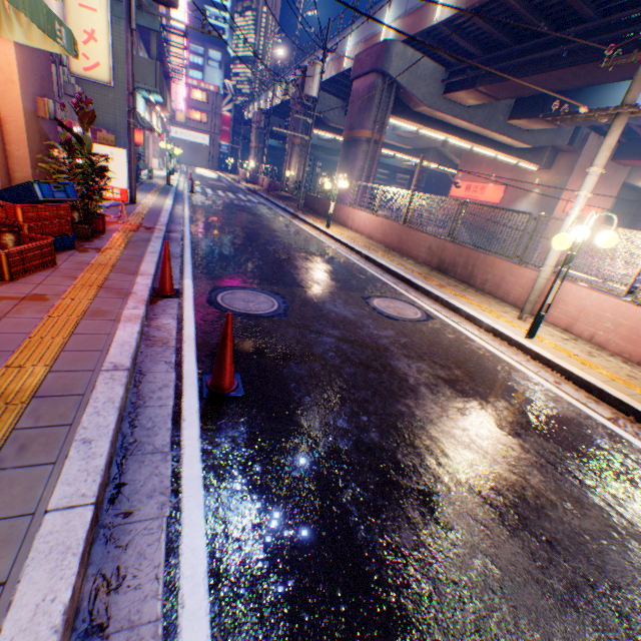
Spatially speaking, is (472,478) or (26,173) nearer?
(472,478)

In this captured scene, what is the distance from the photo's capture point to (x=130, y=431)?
8.55 feet

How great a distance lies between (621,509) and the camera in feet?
9.63

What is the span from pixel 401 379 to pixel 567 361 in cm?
344

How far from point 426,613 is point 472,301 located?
7185mm

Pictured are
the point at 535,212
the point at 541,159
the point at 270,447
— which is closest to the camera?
the point at 270,447

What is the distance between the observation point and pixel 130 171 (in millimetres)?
10391

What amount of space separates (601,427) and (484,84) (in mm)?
18280

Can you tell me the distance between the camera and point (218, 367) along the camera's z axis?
125 inches

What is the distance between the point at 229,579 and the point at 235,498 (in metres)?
0.51

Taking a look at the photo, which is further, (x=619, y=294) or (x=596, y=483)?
(x=619, y=294)

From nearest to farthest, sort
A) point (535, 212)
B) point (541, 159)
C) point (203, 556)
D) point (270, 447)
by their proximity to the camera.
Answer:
1. point (203, 556)
2. point (270, 447)
3. point (541, 159)
4. point (535, 212)

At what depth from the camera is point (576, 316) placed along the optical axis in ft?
22.5

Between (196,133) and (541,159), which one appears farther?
(196,133)

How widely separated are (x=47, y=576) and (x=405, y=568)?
197 cm

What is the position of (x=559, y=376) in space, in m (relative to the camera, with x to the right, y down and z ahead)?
(3.97, 0.92, 5.32)

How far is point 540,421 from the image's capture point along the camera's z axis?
4.02 m

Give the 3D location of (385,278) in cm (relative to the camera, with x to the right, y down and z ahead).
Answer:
(186, -120, 923)

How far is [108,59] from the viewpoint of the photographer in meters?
11.4

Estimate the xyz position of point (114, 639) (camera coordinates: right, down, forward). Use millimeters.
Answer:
(-970, 1504, 1511)

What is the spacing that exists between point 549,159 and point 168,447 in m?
32.6

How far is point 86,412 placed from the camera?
8.03 ft

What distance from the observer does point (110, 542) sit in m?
1.87
